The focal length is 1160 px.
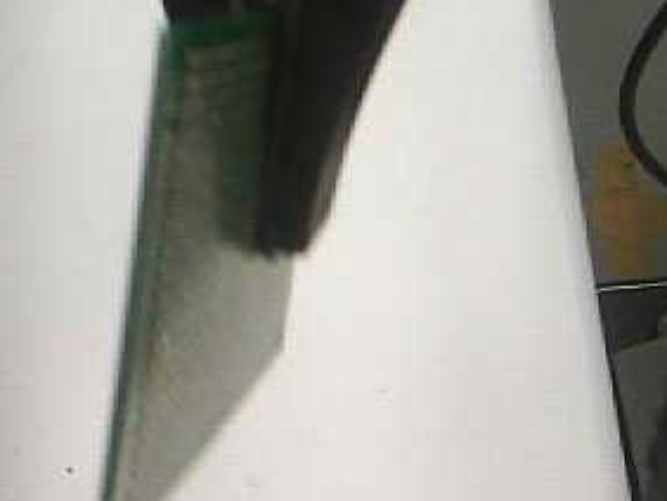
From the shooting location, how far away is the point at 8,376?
35.7 cm

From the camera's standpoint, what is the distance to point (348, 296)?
0.370 m

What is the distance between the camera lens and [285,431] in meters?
0.357

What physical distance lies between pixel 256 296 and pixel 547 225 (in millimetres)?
233

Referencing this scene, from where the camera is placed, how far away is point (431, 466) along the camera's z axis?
0.356m

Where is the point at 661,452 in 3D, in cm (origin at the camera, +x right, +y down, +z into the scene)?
(2.9, 1.8, 10.6)

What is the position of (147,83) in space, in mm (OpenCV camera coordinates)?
(-63, -57, 388)

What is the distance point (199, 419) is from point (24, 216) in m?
0.247

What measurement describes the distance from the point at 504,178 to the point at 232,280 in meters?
0.248

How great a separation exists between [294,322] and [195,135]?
0.250 m

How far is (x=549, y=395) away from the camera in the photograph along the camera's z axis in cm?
36.4

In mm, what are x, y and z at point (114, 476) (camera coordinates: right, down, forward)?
(-22, 22, 115)

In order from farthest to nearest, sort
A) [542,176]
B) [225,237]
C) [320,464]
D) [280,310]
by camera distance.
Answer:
[542,176]
[320,464]
[280,310]
[225,237]

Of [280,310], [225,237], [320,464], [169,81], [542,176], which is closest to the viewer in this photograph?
[169,81]

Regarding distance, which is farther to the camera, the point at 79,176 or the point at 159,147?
the point at 79,176

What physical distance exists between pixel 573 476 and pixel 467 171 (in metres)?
0.100

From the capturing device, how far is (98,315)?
1.195ft

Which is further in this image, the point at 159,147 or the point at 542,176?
the point at 542,176

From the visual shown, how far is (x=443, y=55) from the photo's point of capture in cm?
39.5

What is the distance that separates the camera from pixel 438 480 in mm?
355

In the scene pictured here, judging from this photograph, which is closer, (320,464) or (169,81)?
(169,81)

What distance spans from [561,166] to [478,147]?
27mm

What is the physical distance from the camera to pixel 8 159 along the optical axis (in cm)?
37.7
